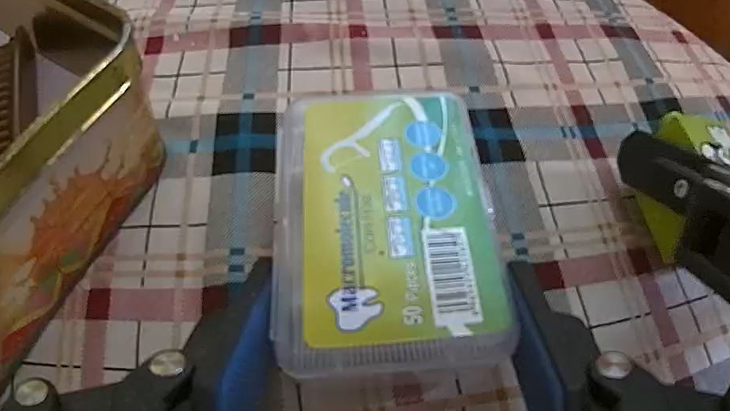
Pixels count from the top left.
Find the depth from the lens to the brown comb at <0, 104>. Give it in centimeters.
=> Approx. 11.7 centimeters.
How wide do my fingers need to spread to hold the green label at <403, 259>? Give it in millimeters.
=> Approx. 42 millimeters.
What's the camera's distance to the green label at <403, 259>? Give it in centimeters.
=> Approx. 10.2 centimeters.
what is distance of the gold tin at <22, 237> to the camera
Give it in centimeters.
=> Approx. 8.8 centimeters.
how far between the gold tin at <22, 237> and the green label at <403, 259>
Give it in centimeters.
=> Approx. 9.0 centimeters.
